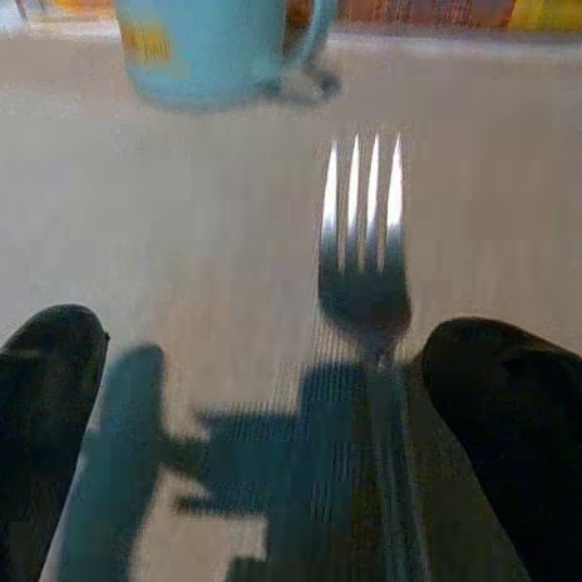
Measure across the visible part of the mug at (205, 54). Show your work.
Physical size: about 8.0 cm
Endpoints: (126, 54), (315, 54)
Size in pixels = 315 - 126 = 189 px
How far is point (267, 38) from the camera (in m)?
0.206
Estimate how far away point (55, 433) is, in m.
0.075
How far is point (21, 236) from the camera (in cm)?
16.7
